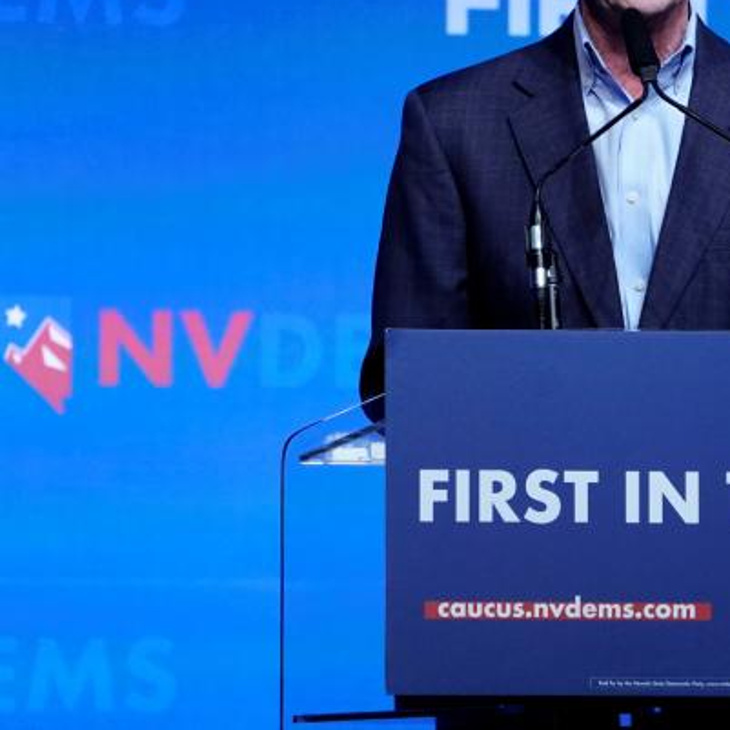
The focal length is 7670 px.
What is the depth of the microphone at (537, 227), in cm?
752.4
